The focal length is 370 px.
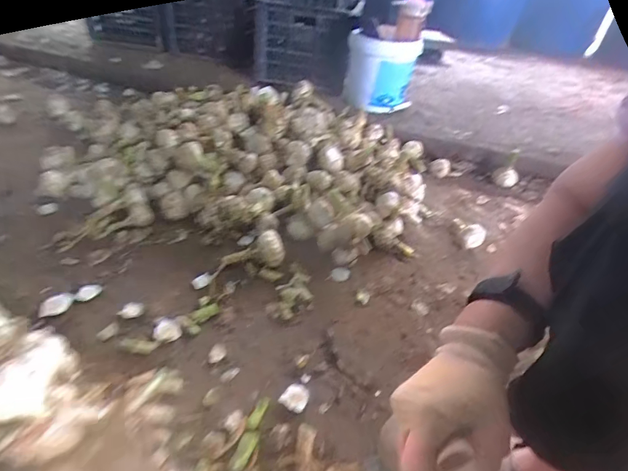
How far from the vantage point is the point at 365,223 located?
728mm

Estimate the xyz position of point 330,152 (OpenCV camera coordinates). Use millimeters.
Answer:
(42, -212, 938)

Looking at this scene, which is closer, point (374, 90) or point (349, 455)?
point (349, 455)

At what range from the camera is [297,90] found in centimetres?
122.1

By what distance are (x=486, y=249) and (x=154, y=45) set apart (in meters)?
1.457

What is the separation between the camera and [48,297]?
0.633m

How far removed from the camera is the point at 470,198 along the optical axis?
1001 millimetres

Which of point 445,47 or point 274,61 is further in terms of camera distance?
point 445,47

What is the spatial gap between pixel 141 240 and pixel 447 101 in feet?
3.689

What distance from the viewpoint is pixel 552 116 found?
127.3 centimetres

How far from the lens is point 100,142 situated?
0.991 meters

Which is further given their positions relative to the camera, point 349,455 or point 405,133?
point 405,133

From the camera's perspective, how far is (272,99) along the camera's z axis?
1.182 m

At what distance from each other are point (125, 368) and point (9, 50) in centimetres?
152.1

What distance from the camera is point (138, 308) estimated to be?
62.3 cm

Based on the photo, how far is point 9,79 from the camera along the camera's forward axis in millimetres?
1259

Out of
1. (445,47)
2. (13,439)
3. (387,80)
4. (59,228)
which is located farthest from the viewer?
(445,47)

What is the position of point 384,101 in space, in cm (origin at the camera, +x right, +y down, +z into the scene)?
(22.0, -42.2, 115.6)

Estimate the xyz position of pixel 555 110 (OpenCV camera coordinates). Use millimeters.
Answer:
(855, -442, 1305)

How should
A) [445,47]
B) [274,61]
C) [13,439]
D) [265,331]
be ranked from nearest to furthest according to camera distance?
[13,439] → [265,331] → [274,61] → [445,47]

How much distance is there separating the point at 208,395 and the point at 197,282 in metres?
0.244

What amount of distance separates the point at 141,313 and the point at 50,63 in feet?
4.567

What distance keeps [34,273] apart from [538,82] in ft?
6.031
